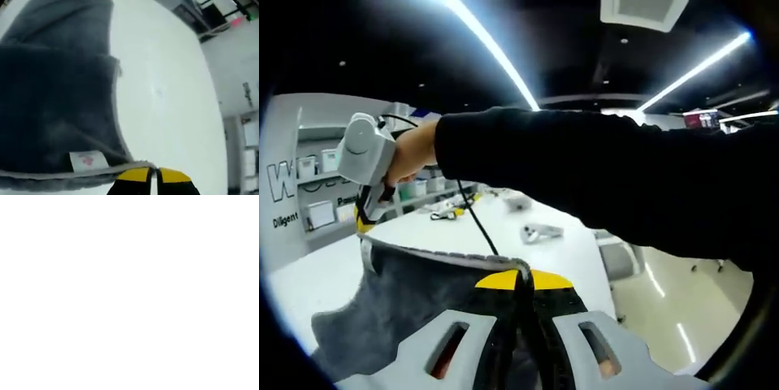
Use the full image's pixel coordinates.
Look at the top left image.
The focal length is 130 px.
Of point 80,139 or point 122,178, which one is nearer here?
point 122,178

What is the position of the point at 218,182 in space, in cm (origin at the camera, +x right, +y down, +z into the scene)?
(46.6, 45.5, 46.3)

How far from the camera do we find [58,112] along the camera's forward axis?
0.20m

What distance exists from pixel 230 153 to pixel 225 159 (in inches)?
65.32

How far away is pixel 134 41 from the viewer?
41.3cm

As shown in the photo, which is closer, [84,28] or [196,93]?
[84,28]

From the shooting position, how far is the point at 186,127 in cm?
42.5

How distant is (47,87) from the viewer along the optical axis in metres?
0.20

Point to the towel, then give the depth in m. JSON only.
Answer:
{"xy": [40, 97], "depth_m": 0.192}

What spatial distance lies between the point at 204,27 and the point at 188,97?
2.49 m

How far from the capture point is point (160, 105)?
38.3 centimetres

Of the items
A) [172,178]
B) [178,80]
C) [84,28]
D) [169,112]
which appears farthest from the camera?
[178,80]

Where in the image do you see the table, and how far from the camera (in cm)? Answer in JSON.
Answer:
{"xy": [160, 85], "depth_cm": 41.5}

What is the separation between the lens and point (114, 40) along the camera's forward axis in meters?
0.36

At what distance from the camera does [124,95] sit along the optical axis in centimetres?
32.3

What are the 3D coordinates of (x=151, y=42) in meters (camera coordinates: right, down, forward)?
(0.080, -0.218, 0.471)

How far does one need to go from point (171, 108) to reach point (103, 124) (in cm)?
24.8

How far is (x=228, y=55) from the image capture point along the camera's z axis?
191.3 cm

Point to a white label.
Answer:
(85,161)

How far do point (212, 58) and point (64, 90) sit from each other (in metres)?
2.84
